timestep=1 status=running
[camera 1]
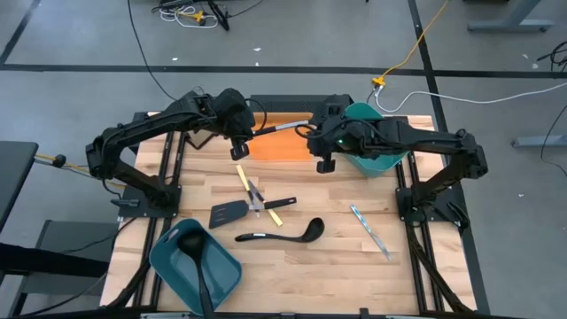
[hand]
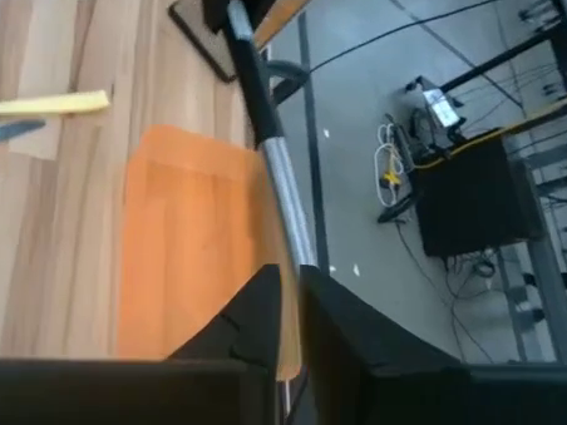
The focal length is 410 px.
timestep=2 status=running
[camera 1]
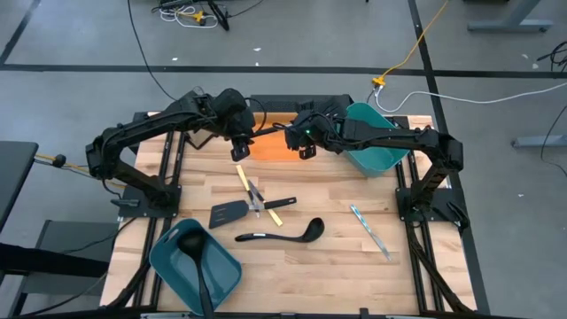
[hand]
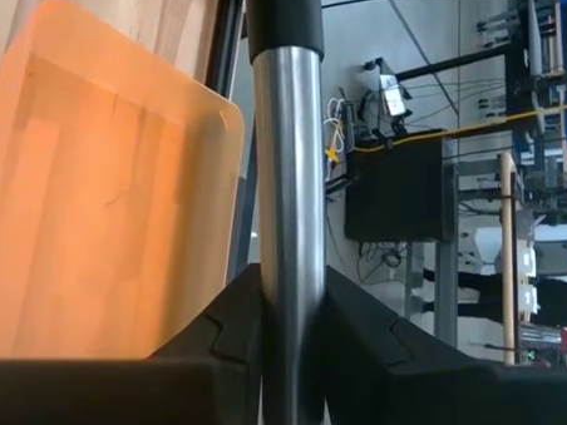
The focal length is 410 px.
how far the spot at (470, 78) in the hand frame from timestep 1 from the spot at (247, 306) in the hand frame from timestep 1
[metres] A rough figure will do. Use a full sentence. Measured point to point, the spot at (470, 78) in the hand frame from timestep 1 and the spot at (247, 306) in the hand frame from timestep 1 are 3.4 metres apart.
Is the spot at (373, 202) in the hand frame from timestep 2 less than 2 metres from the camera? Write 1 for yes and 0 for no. 0
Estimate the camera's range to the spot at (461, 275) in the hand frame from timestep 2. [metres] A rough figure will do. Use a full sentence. The spot at (461, 275) in the hand frame from timestep 2 lies at roughly 2.6 metres from the camera.
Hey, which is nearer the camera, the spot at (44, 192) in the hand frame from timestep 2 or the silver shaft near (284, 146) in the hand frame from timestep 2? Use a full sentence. Looking at the spot at (44, 192) in the hand frame from timestep 2 and the silver shaft near (284, 146) in the hand frame from timestep 2, what sits nearer the lens is the silver shaft near (284, 146) in the hand frame from timestep 2.
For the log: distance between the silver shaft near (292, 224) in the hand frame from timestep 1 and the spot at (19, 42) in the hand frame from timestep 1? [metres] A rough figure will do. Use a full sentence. A straight line from the silver shaft near (292, 224) in the hand frame from timestep 1 to the spot at (19, 42) in the hand frame from timestep 1 would be 0.4 metres long.
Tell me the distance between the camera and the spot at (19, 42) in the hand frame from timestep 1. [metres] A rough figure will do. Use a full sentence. The spot at (19, 42) in the hand frame from timestep 1 appears at a camera distance of 0.4 metres.
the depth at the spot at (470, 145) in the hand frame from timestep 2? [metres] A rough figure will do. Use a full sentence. The camera is separated from the spot at (470, 145) in the hand frame from timestep 2 by 2.6 metres.
